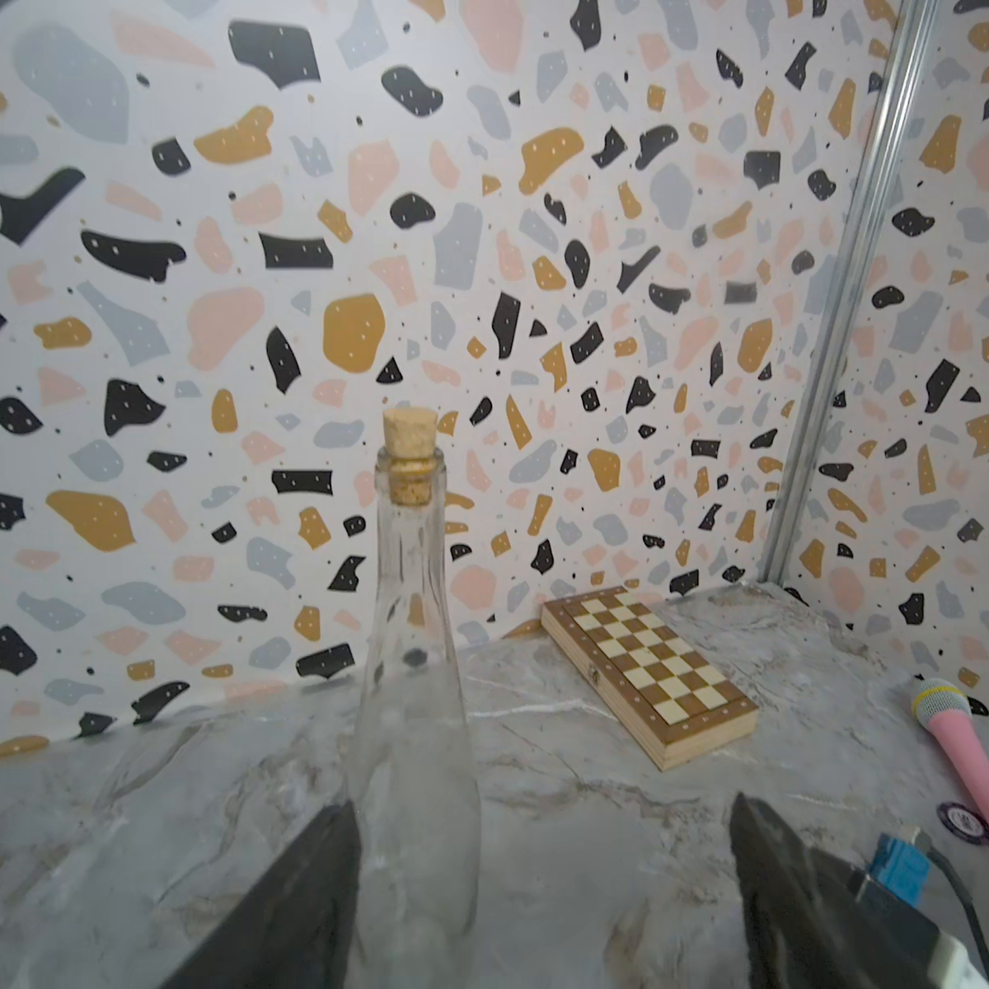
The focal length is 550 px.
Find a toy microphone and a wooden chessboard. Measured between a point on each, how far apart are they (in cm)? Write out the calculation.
Toy microphone: pixel (939, 705), depth: about 57.1 cm
Wooden chessboard: pixel (670, 695), depth: about 56.0 cm
Gap in the image plane: about 28.1 cm
Depth gap = 57.1 - 56.0 = 1.1 cm
Total distance = sqrt(gap in the image plane^2 + depth gap^2) = sqrt(28.1^2 + 1.1^2) = 28.1 cm
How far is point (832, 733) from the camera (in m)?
0.579
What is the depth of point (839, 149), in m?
0.672
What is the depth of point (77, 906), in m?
0.365
